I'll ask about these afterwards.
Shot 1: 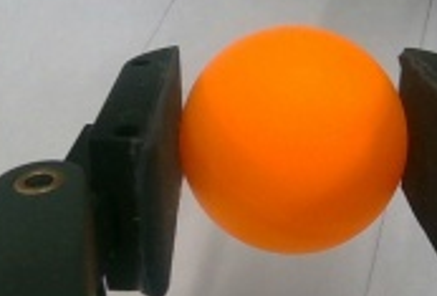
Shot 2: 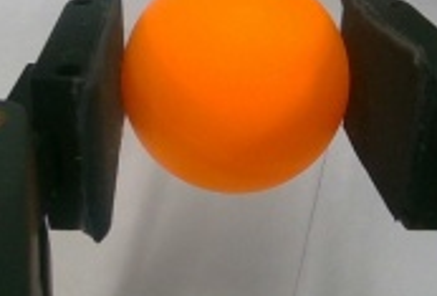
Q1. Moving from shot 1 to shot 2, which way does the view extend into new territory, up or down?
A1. down

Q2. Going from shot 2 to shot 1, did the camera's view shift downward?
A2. no

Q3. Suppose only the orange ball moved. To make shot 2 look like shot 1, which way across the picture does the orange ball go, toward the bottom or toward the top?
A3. toward the bottom

